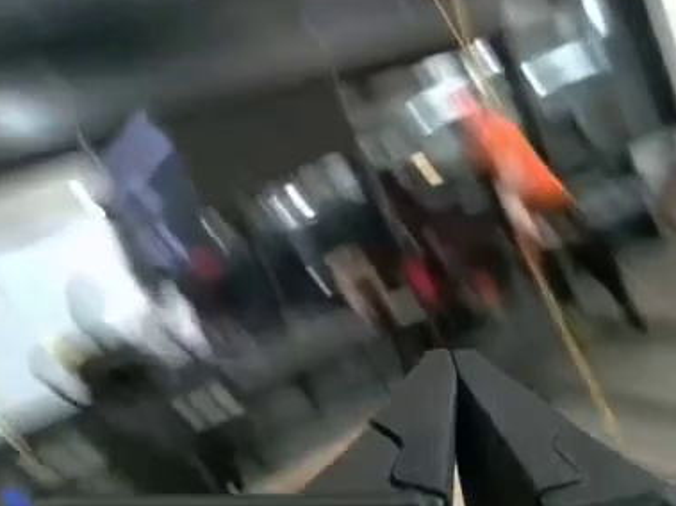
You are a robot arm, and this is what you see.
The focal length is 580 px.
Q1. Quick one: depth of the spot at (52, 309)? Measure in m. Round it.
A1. From the viewpoint of this photo, the spot at (52, 309) is 2.85m away.

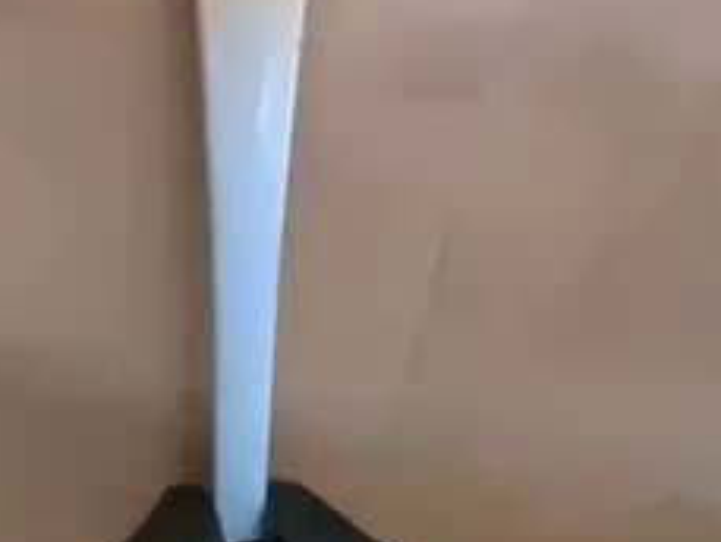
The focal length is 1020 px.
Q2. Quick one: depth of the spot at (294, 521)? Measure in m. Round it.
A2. From the viewpoint of this photo, the spot at (294, 521) is 0.09m away.

